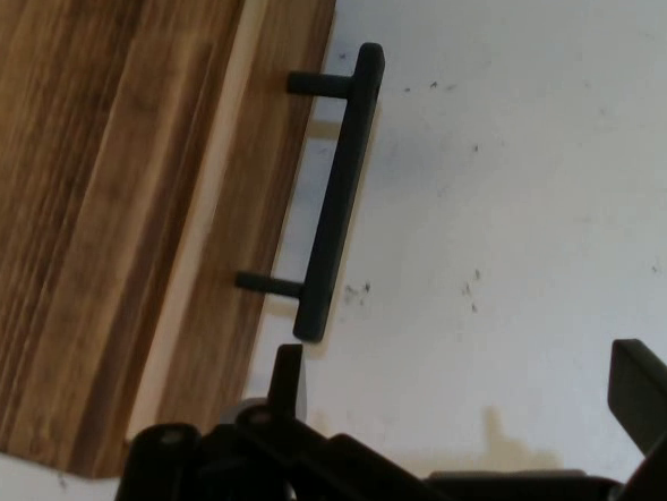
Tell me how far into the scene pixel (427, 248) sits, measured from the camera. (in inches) around 17.5 inches
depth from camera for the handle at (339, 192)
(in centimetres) around 39.3 centimetres
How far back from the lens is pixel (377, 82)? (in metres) around 0.412 metres
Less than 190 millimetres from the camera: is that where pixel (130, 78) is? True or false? false
